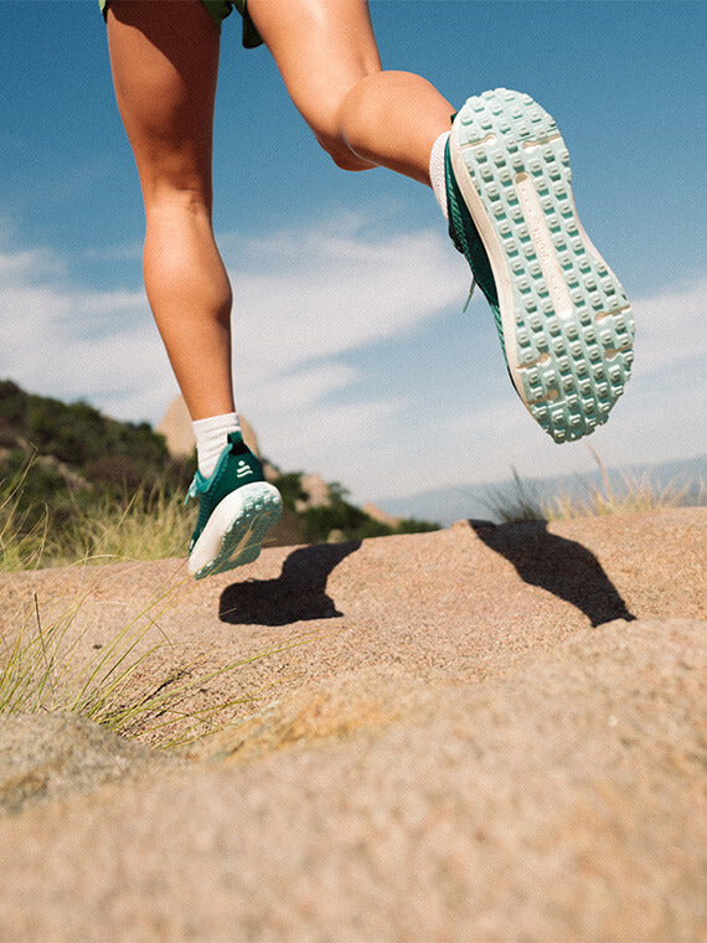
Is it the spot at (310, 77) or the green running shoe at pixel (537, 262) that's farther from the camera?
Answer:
the spot at (310, 77)
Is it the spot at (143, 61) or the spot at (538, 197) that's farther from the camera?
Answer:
the spot at (143, 61)
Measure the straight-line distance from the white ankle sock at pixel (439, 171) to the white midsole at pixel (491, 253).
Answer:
about 7.7 cm
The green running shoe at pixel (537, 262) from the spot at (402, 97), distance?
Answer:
about 17.3 cm
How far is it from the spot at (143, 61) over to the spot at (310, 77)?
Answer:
about 22.0 cm
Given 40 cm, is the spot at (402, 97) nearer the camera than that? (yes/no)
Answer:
no
